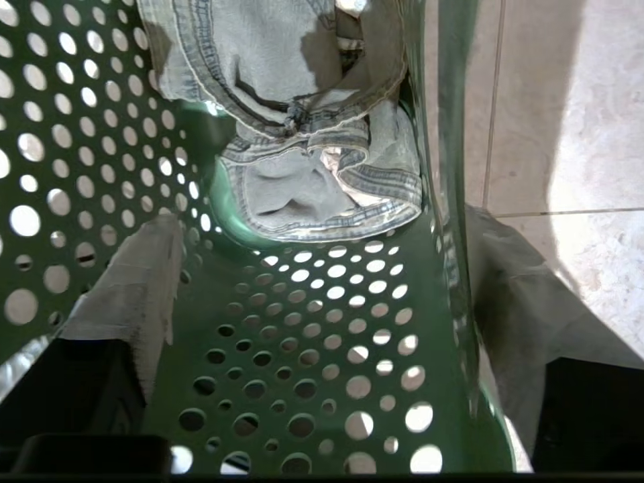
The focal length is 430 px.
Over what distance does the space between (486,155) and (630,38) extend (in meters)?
0.145

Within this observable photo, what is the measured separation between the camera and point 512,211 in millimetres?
477

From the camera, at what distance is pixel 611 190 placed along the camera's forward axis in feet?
1.514

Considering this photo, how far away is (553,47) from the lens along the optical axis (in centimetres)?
40.6

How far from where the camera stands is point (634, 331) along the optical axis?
53.0cm

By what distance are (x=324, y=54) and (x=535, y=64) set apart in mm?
196

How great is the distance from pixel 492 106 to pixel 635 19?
0.412 feet

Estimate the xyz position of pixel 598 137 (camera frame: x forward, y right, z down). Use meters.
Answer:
(0.439, 0.263, -0.100)

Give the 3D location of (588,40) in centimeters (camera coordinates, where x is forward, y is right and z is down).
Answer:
(40.2, 23.3, -17.7)

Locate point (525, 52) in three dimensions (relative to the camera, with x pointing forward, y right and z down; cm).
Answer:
(40.8, 18.2, -17.1)

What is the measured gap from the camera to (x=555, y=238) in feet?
1.598

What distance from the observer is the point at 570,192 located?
464mm

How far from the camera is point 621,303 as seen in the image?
1.693 feet

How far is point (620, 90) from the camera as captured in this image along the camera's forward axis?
16.52 inches

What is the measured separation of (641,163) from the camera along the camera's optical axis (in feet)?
1.469

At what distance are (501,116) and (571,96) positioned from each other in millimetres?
61

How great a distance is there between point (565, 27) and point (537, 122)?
8.2 cm
